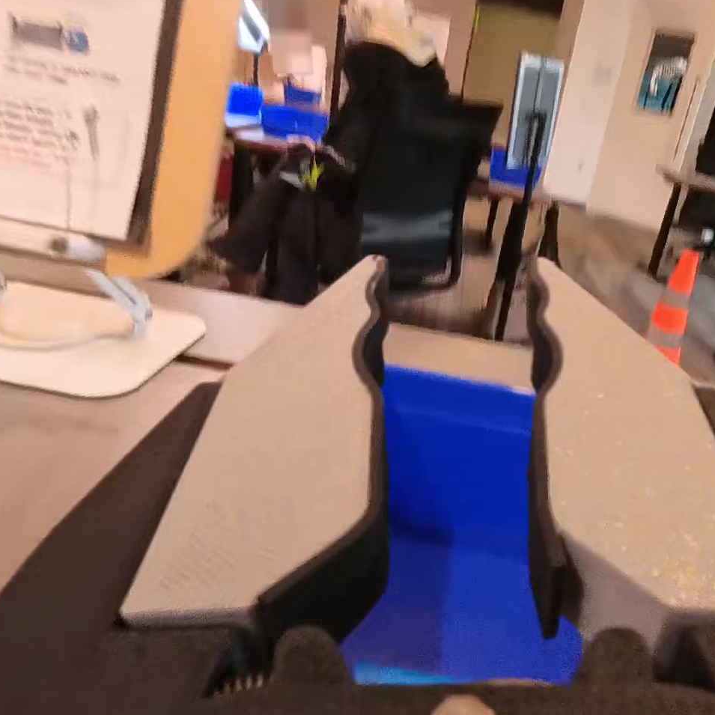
depth at the orange cone at (674, 308): 167.4 centimeters
the blue bin at (457, 457) distance to camera: 36.9 centimeters
pixel (6, 483) camera distance: 40.2 centimeters
distance between pixel (456, 476) and the orange cone at (674, 308): 159.6 centimeters
camera-to-pixel (501, 519) distance: 37.7 centimeters
